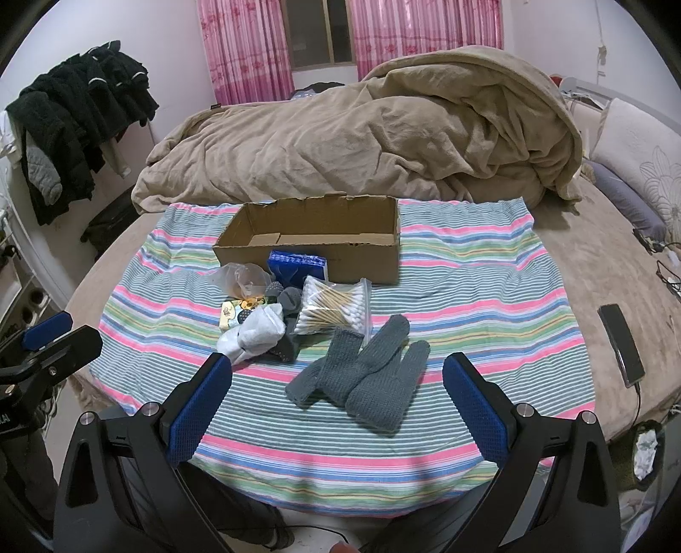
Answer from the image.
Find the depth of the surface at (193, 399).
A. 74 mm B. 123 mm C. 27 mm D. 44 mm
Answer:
A
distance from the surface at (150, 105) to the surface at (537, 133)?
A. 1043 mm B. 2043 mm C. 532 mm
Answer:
B
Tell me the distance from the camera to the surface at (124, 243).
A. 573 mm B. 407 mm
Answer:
A
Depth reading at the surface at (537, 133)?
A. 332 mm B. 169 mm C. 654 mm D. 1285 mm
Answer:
A
